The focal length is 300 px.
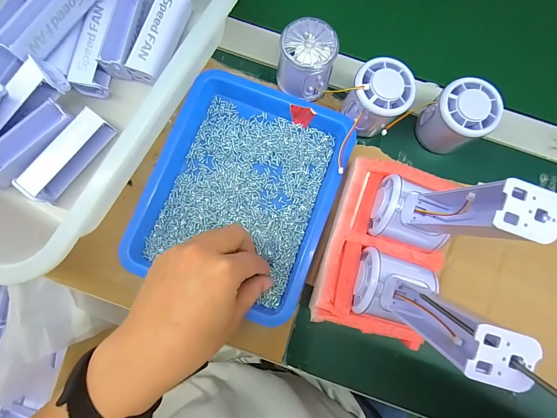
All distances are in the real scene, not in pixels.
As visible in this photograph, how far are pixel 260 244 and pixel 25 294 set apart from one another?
0.52 metres

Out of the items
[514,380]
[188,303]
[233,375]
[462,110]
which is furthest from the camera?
[233,375]

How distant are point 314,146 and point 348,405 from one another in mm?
384

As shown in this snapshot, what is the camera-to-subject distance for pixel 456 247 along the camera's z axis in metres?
0.30

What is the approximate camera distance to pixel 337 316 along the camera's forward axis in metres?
0.25

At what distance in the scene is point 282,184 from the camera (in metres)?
0.31

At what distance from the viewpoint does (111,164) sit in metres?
0.23

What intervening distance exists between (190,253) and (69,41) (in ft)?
0.86

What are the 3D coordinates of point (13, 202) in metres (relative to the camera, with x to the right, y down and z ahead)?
(-0.274, -0.006, 0.305)

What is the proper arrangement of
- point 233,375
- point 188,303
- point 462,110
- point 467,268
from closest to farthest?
point 188,303
point 462,110
point 467,268
point 233,375

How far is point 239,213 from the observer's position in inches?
11.94

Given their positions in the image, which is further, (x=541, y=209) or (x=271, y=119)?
(x=271, y=119)

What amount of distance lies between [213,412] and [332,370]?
5.28 inches

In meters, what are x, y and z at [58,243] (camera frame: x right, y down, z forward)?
(-0.166, 0.026, 0.223)

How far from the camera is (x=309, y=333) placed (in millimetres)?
298

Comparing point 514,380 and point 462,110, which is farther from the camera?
point 462,110

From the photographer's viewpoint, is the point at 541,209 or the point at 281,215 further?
the point at 281,215

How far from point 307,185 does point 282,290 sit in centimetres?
10.9

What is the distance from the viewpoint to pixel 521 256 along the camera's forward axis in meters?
0.30

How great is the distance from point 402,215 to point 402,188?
0.02 meters

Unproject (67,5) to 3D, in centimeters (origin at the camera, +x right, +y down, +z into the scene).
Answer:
(-20.1, -19.4, 28.1)

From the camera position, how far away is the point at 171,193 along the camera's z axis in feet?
1.01

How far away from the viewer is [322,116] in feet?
0.97
